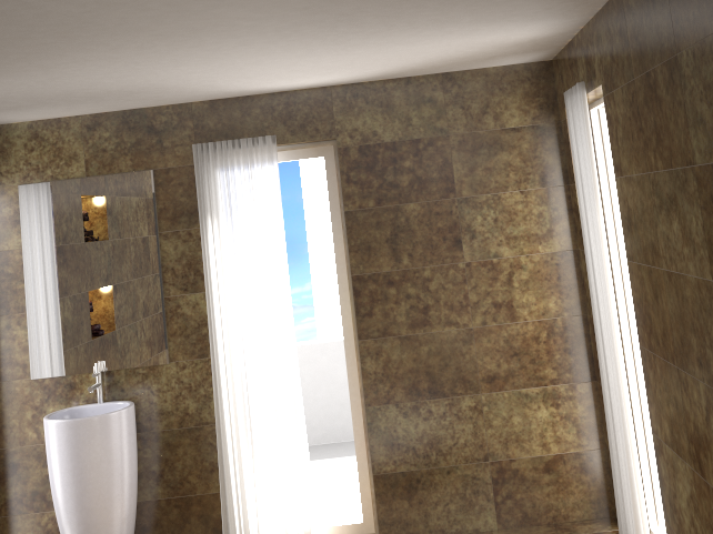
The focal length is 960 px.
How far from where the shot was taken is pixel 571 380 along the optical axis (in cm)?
541

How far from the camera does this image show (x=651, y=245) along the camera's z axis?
3693 mm

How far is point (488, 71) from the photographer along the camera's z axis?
533 cm

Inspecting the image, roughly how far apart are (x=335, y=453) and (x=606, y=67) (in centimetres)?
456

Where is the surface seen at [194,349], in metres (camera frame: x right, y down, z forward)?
(-0.89, 0.44, 5.51)

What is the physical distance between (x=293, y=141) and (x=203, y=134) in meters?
0.51

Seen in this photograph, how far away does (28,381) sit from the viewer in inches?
219

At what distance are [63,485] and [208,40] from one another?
2.59 meters

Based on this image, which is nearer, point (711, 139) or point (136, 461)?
point (711, 139)

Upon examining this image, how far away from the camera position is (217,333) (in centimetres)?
547

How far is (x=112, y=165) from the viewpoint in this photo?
5.48m

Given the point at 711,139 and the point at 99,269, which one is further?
the point at 99,269

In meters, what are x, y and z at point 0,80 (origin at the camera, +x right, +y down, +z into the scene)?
(-1.53, -0.80, 4.10)

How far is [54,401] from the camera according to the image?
557 centimetres

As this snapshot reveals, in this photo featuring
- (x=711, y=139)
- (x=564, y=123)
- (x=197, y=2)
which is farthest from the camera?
(x=564, y=123)

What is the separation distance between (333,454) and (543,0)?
4860 millimetres

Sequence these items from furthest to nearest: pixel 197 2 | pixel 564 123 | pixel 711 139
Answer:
pixel 564 123 > pixel 197 2 > pixel 711 139

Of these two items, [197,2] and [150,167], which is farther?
[150,167]

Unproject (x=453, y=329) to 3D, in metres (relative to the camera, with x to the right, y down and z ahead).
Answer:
(0.54, 0.33, 5.43)

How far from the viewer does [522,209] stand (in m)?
5.36

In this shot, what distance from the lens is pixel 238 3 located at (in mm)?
3133

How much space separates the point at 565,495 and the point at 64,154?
334cm

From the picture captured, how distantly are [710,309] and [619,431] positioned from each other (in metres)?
1.72
